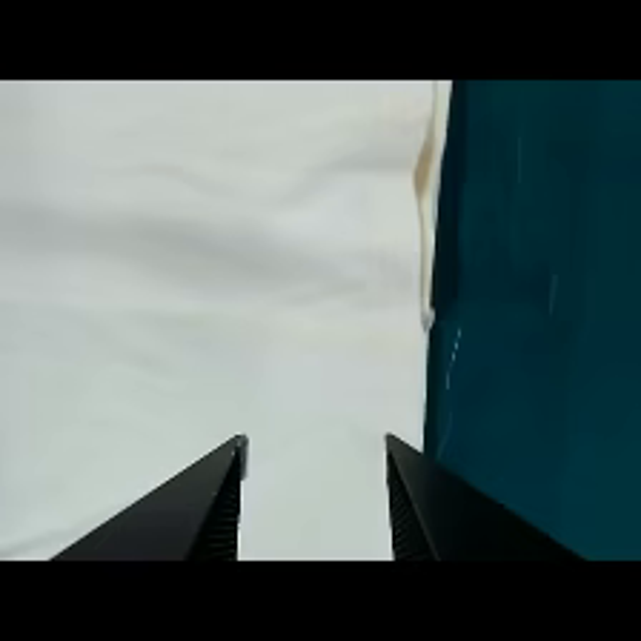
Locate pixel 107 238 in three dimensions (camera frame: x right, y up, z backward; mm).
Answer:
(-81, 56, -312)

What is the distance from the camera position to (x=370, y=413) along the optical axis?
1.008ft

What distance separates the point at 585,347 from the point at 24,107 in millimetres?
271

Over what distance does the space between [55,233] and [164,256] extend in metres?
0.056

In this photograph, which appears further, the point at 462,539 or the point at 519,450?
the point at 519,450

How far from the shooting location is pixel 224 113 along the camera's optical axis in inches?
11.11

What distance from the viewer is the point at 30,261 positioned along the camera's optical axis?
32.5cm

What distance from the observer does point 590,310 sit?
10.67 inches

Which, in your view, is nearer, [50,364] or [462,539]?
[462,539]

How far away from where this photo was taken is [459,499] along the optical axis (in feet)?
0.408

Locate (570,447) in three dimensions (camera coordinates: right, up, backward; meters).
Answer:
(0.128, -0.040, -0.288)

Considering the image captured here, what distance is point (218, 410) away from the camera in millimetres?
326

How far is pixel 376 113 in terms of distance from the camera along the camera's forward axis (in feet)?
0.879

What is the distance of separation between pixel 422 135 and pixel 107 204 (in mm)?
145

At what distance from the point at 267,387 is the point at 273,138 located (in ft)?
0.374

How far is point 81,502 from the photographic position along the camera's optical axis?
36.1cm

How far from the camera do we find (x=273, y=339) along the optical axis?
0.308m

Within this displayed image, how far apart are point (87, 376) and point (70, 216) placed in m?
0.081

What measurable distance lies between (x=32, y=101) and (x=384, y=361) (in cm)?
20.0

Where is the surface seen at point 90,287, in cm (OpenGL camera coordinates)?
(-9.2, 3.4, -32.2)
